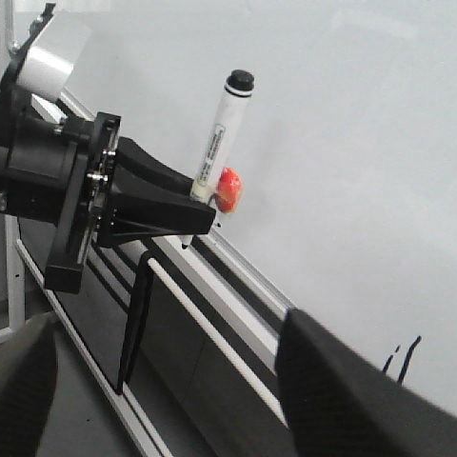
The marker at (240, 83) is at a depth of 0.241 m.
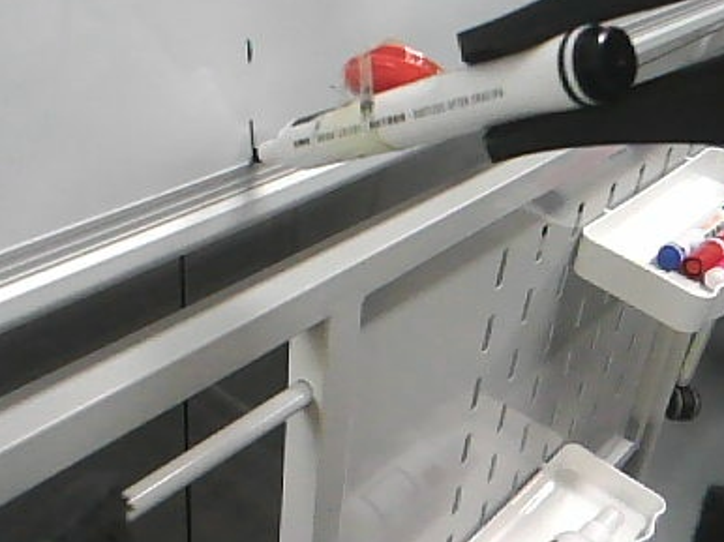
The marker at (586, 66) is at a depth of 0.180 m.
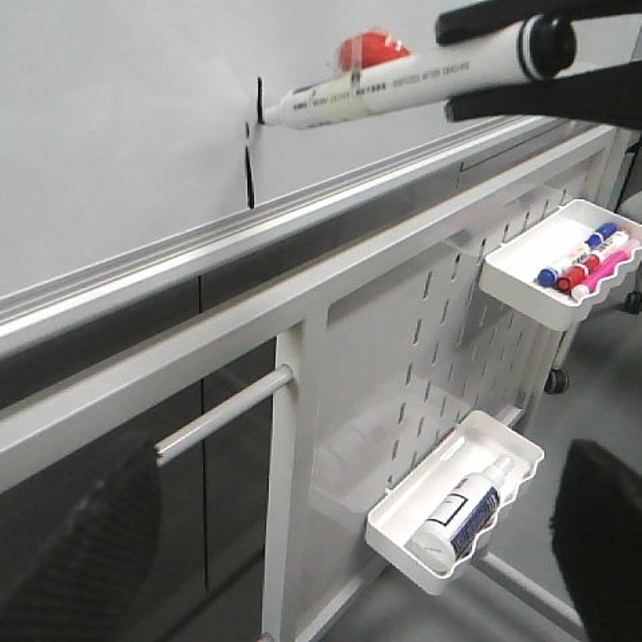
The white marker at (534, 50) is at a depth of 0.172 m.
